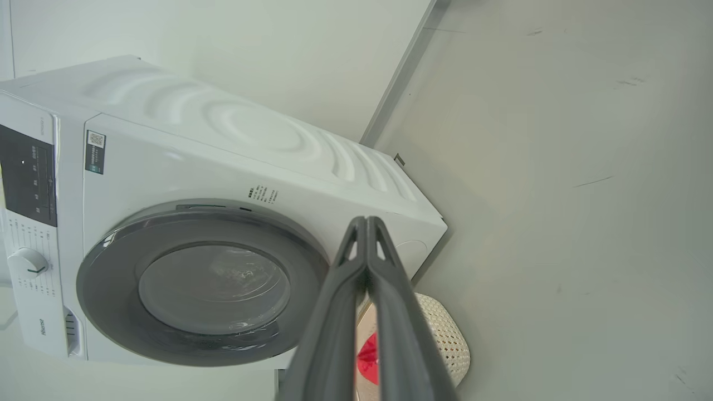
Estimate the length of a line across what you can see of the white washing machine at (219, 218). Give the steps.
Actual span: about 64.9 cm
Opposite edges: (214, 365), (225, 93)
Span in the image = sqrt((225 - 214)^2 + (365 - 93)^2) = 272 px
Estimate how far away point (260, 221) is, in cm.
47.6
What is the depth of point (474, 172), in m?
0.691
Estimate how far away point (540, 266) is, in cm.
48.1
